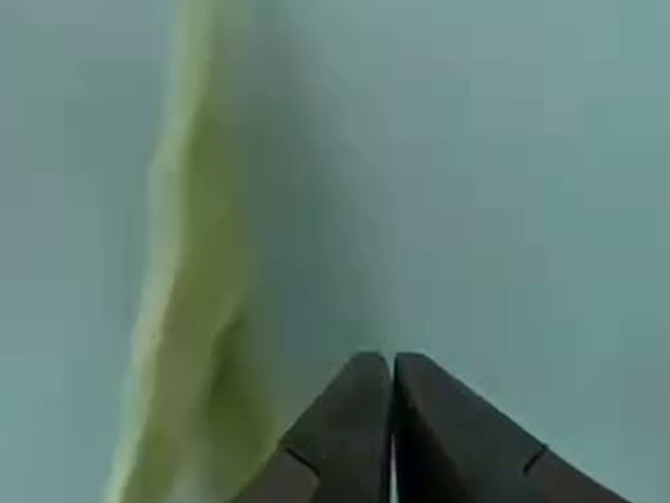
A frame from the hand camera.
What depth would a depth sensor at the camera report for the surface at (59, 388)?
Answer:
137 mm, roughly.
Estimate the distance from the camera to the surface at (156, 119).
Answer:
I'd say 133 mm.
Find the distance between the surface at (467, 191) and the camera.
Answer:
The depth is 141 mm.
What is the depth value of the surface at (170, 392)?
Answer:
I'd estimate 136 mm.
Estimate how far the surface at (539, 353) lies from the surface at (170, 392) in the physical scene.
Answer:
approx 70 mm
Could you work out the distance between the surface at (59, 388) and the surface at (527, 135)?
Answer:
99 mm or so.
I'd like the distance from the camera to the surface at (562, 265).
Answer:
Roughly 145 mm from the viewpoint.
